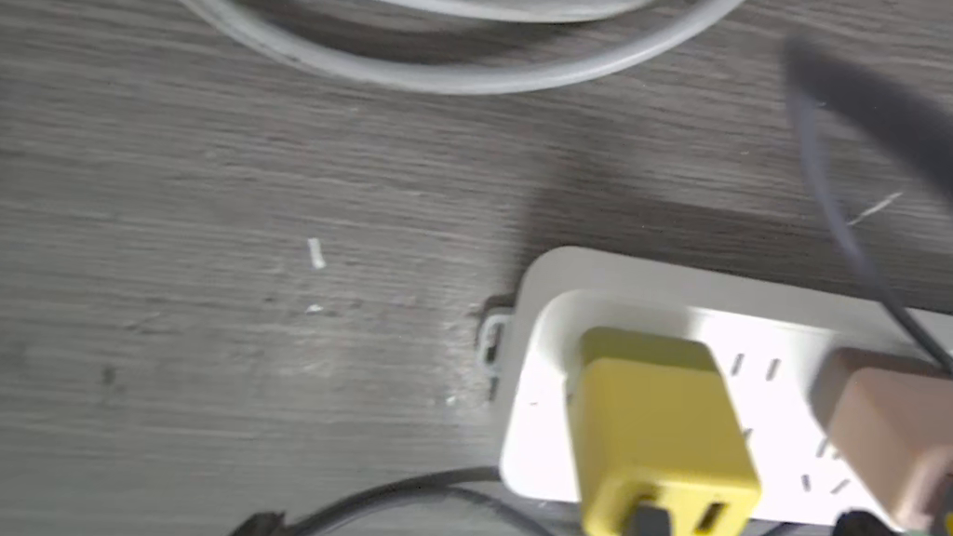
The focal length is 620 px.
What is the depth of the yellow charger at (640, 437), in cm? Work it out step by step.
Real size ≈ 4.3 cm
Edge pixels: (570, 432), (745, 445)
Apparent size = √((745 - 570)² + (445 - 432)²) = 175 px
Depth = focal length × real size / apparent size = 620 × 4.3 / 175 = 15.2 cm
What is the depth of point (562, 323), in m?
0.18
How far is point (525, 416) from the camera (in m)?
0.18
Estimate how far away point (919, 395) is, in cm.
17.4
